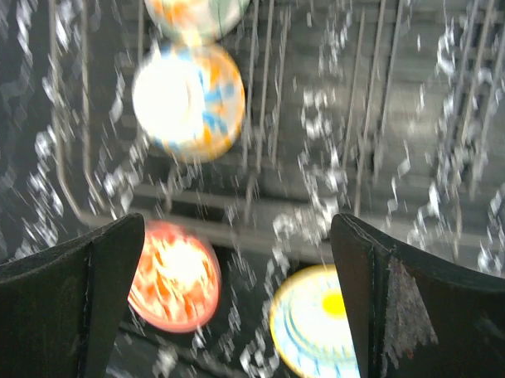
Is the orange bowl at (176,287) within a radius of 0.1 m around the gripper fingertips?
no
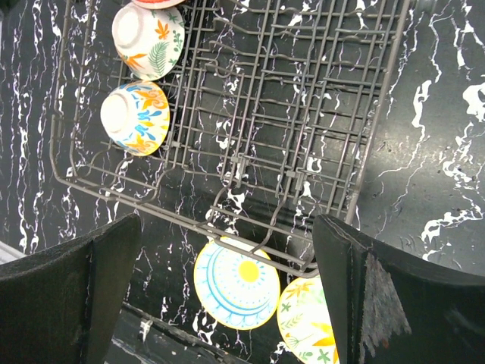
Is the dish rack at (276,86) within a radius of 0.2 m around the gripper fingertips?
no
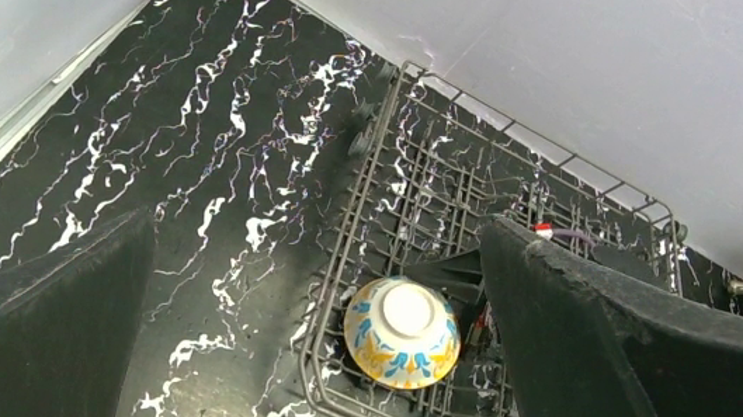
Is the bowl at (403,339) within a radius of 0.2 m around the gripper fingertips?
no
